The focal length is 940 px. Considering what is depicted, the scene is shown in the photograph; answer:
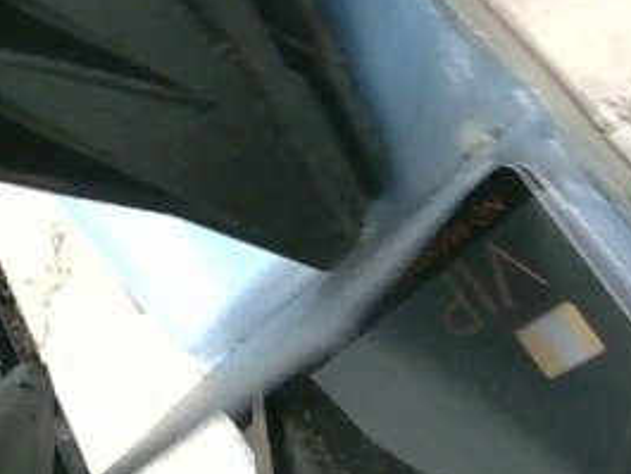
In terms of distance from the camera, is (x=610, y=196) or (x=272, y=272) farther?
(x=272, y=272)

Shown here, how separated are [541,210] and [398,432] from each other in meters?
0.049

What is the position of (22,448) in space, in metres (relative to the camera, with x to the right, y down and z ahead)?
(-0.036, 0.026, 0.111)

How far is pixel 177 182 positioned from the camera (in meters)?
0.146

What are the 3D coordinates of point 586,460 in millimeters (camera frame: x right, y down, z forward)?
(40, 34, 146)

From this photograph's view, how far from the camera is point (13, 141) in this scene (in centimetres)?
14.3

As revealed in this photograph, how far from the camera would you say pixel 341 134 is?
0.497ft

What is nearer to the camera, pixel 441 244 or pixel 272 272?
pixel 441 244

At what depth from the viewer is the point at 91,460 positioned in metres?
0.249

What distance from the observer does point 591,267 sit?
5.38 inches

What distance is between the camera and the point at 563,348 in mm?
143

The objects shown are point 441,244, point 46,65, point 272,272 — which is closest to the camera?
point 46,65

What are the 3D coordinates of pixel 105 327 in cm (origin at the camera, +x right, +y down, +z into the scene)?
(-5.2, 2.3, 22.8)

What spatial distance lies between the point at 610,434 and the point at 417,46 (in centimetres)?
6.5

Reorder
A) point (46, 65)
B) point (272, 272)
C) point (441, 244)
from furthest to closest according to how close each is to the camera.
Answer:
point (272, 272) → point (441, 244) → point (46, 65)

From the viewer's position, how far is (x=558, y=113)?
145mm

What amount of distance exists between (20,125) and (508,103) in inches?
2.96

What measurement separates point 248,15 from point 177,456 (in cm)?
13.1

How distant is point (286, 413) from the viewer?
120 millimetres

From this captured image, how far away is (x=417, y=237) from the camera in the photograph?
5.99 inches
